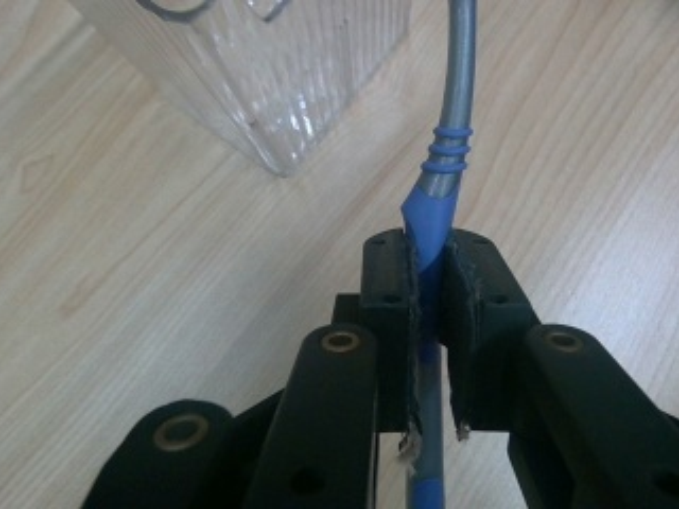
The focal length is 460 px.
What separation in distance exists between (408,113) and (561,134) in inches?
2.77

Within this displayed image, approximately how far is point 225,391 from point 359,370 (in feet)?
0.46

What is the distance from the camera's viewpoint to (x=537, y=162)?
199mm

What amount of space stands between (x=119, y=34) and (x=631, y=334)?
0.22 m

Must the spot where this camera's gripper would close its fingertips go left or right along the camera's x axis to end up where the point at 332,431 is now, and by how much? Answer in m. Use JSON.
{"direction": "left", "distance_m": 0.021}

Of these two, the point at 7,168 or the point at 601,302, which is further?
the point at 7,168

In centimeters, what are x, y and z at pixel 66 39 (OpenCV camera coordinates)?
(-13.5, -10.7, 24.1)

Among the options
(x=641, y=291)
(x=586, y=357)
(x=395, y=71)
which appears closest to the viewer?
(x=586, y=357)

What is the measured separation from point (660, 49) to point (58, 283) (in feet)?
0.97

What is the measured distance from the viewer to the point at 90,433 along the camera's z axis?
19.4 cm

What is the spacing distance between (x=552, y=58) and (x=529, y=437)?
198 mm

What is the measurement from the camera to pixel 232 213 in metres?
0.21

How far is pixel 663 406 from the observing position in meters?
0.17

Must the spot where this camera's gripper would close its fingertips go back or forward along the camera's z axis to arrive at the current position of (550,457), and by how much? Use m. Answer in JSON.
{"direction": "back", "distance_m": 0.047}

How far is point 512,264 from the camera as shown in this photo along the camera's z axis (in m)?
0.19

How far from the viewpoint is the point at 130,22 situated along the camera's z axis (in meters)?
0.13

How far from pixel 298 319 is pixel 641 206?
156 mm

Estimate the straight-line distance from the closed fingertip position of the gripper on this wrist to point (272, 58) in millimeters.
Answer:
84

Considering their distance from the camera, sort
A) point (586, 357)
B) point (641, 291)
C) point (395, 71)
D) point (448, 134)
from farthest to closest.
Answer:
1. point (395, 71)
2. point (641, 291)
3. point (448, 134)
4. point (586, 357)

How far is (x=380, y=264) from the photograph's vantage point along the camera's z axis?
9.3cm

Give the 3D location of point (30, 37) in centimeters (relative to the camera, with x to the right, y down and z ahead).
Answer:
(-15.3, -10.8, 24.3)

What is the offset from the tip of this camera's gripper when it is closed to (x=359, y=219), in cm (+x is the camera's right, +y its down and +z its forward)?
(-1.1, -2.3, 9.0)

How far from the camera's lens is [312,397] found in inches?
2.43

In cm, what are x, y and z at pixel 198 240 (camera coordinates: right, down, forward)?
(-6.1, -0.6, 20.8)

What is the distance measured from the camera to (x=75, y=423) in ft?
0.64

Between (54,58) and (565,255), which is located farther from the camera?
(54,58)

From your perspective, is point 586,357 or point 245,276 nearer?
point 586,357
